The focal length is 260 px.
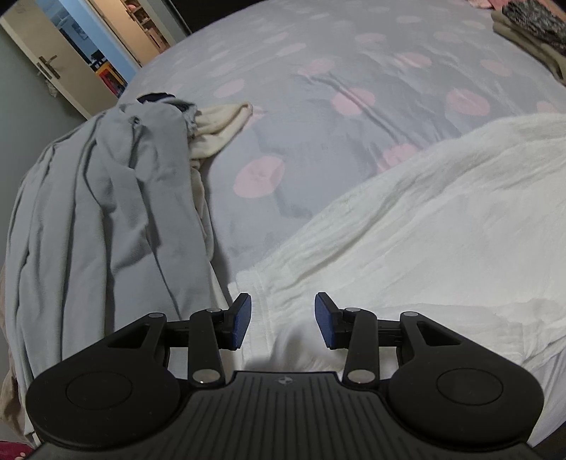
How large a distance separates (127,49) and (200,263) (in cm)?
341.0

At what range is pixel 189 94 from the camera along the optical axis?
546mm

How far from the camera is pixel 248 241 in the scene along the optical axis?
0.926 ft

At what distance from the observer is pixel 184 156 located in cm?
29.8

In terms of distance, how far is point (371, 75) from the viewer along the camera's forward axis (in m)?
0.359

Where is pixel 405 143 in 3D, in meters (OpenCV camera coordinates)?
(0.141, -0.105, 0.274)

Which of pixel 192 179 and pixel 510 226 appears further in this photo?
pixel 192 179

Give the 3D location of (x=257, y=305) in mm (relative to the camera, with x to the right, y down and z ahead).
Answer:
(-24, 62, 219)

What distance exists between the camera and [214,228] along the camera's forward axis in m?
0.306

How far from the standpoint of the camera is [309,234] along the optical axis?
0.748 ft

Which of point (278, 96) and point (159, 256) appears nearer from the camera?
point (159, 256)

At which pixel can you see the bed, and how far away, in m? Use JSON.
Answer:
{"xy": [318, 63], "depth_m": 0.422}

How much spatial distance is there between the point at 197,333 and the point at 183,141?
29.3 centimetres

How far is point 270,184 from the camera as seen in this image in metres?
0.310

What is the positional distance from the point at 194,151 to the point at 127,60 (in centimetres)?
314.0

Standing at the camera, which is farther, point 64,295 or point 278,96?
point 278,96

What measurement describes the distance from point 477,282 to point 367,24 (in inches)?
25.06

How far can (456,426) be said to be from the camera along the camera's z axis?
0.035m
